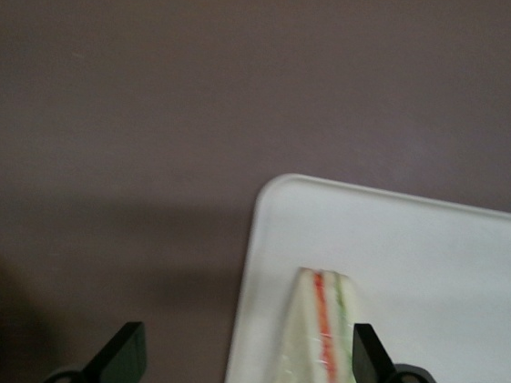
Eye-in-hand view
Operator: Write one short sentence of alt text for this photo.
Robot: A robot gripper hovers near a wrapped sandwich on a white tray, which rests on a brown surface.
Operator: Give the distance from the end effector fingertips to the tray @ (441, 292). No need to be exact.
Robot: 25cm
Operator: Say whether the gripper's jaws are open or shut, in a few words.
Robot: Open, with a wide gap
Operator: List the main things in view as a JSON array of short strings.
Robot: ["white tray", "wrapped sandwich", "brown surface", "black gripper fingers"]
